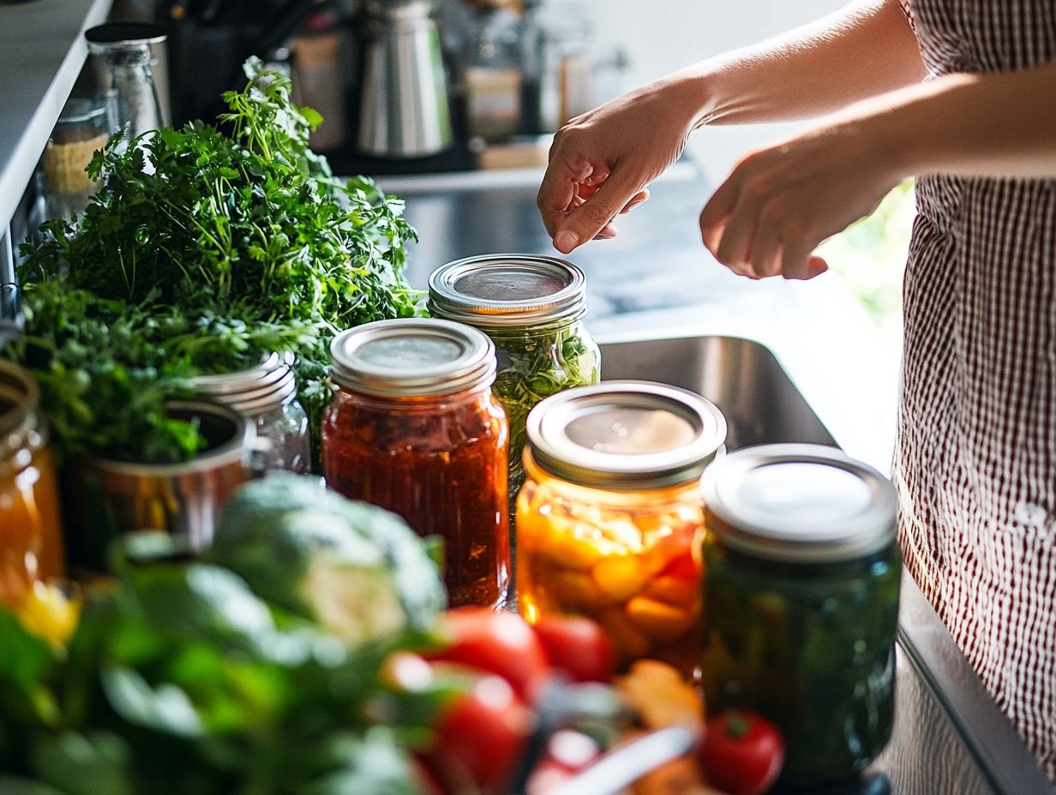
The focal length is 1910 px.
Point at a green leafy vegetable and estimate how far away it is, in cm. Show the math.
Pixel: (204, 271)
Opposite edges: (42, 382), (365, 180)
Span in pixels = sqrt((365 - 42)^2 + (382 - 180)^2) = 381 px
True span ≈ 19.6 cm
Distance = focal length * true span / span in pixels = 1910 * 19.6 / 381 = 98.3 cm
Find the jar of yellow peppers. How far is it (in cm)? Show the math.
Pixel: (618, 514)
Opposite edges: (614, 381), (624, 664)
Span in pixels = sqrt((624 - 614)^2 + (664 - 381)^2) = 283 px
True span ≈ 13.0 cm
Distance = focal length * true span / span in pixels = 1910 * 13.0 / 283 = 87.7 cm
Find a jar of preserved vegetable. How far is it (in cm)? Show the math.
Pixel: (804, 603)
Opposite edges: (782, 445), (826, 777)
Span in pixels = sqrt((826 - 782)^2 + (777 - 445)^2) = 335 px
True span ≈ 14.2 cm
Distance = focal length * true span / span in pixels = 1910 * 14.2 / 335 = 81.0 cm
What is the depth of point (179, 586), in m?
0.704
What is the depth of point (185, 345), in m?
0.885
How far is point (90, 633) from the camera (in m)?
0.704
